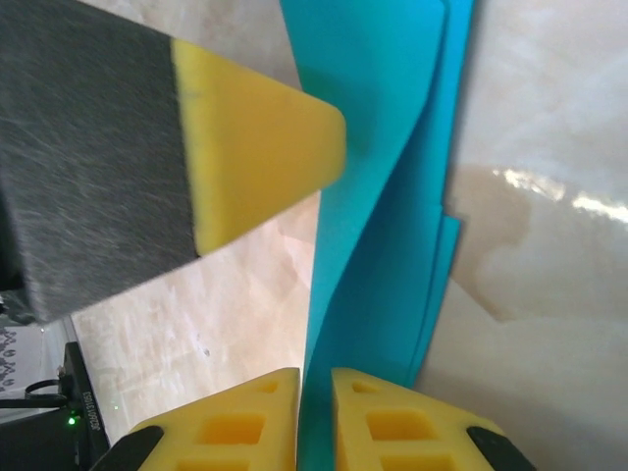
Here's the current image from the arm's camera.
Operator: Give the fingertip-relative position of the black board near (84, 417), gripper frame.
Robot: Left 19.4 cm, down 20.3 cm, forward 15.7 cm.
